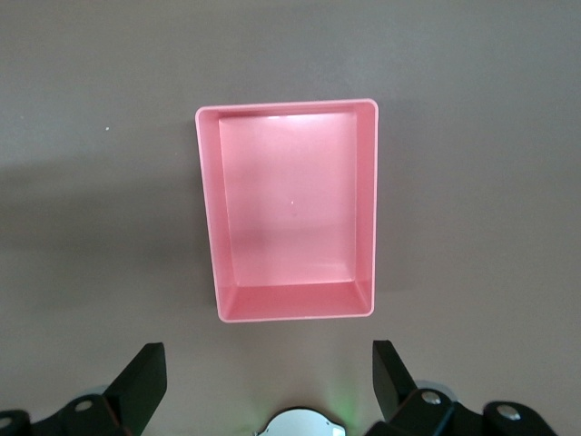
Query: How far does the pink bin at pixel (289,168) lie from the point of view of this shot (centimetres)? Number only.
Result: 57.7
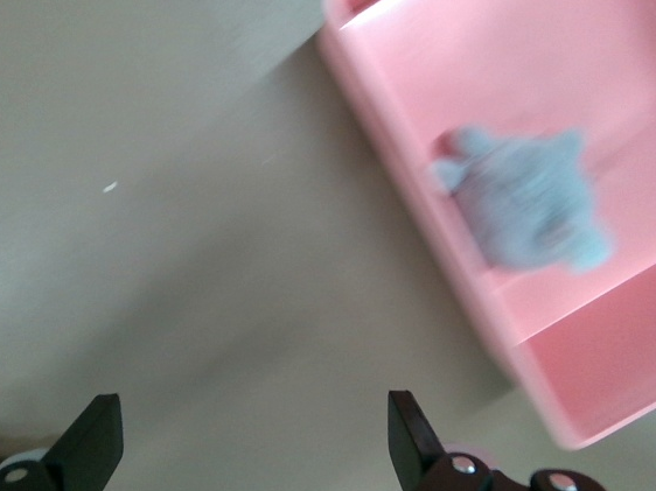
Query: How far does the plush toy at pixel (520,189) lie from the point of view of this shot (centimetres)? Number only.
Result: 32.2
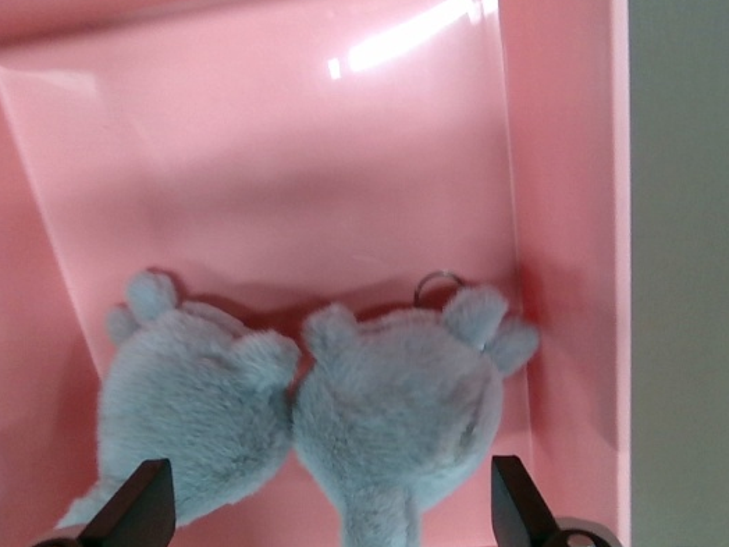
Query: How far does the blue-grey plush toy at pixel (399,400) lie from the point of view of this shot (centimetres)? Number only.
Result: 20.7
